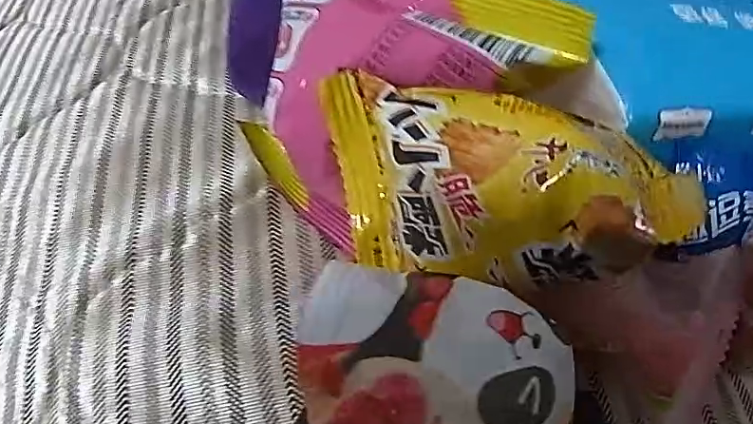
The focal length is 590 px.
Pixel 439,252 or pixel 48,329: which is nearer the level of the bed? pixel 48,329
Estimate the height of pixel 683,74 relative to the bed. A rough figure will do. 6 centimetres
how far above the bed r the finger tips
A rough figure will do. 2 centimetres
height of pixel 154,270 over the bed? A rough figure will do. 0 centimetres
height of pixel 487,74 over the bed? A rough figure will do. 6 centimetres
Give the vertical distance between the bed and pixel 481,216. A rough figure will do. 6 centimetres
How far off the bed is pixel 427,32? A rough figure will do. 6 centimetres
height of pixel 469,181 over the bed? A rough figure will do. 7 centimetres
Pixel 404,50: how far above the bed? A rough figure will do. 6 centimetres
